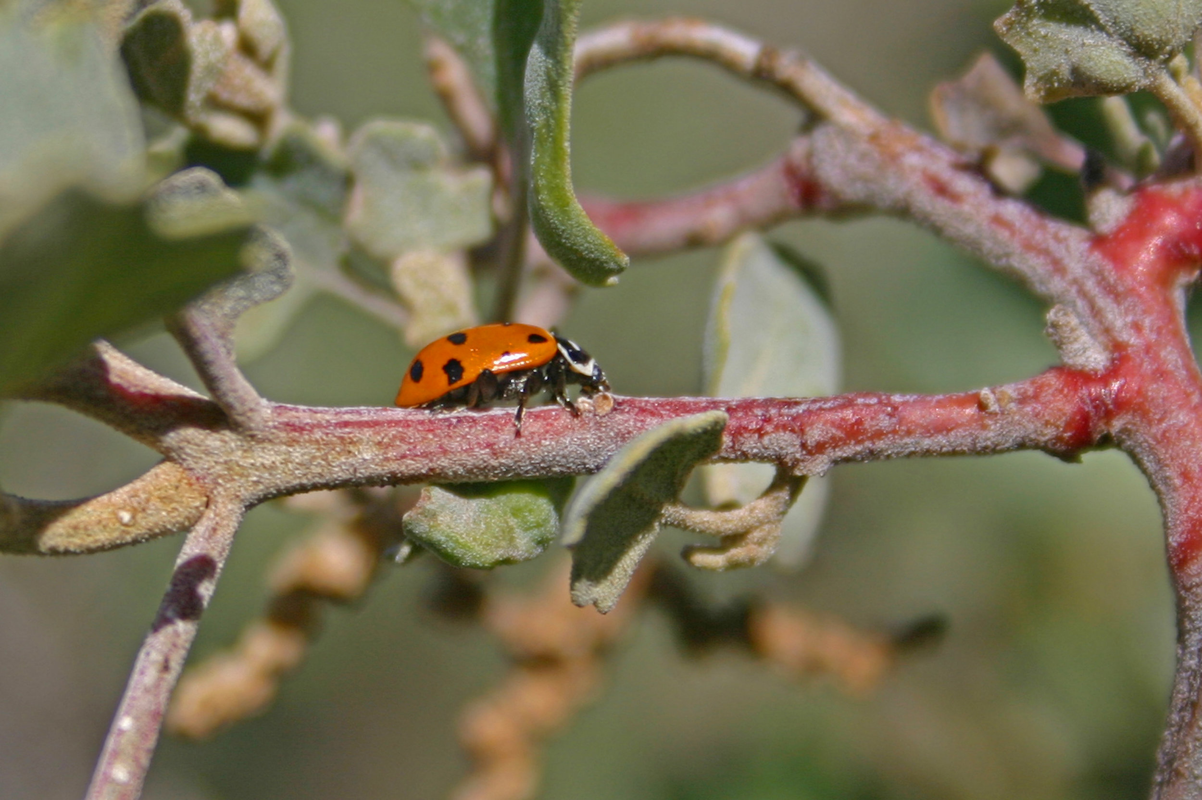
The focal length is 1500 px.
Tell me how far into the scene the spot at (818, 362) sits, measured from the camera. (in metres) 0.047 m
how far is it the ladybug @ (498, 368) to the green leaf @ (768, 363)
(in metres) 0.009 m
How far from the camera would you say the ladybug @ (498, 368) is? (in metres) 0.042 m
